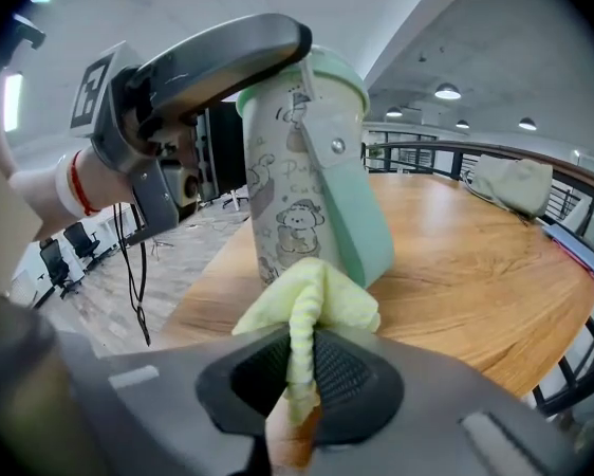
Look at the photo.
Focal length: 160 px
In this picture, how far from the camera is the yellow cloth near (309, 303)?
3.8 in
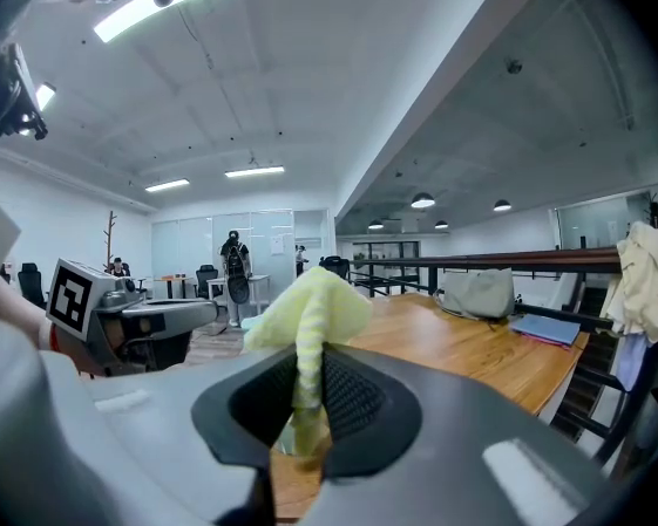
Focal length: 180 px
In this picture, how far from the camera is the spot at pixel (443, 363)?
14.3 in
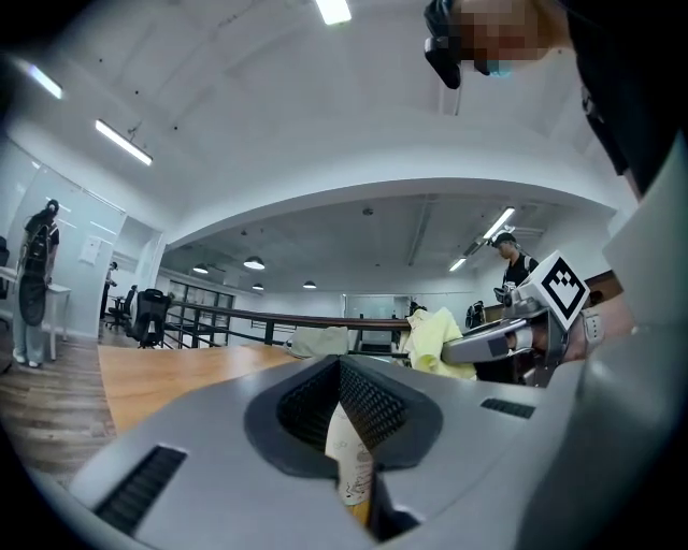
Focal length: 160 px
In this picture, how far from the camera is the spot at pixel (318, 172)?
62.7 in
